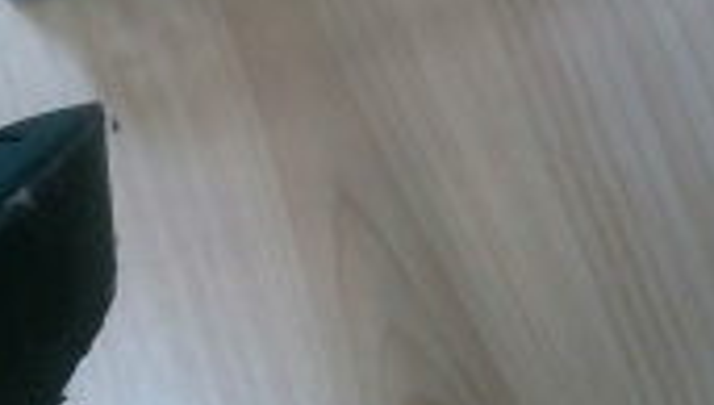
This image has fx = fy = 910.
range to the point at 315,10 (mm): 211
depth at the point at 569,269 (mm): 199
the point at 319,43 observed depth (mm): 209
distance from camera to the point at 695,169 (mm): 201
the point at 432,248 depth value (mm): 201
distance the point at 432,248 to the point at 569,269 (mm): 30
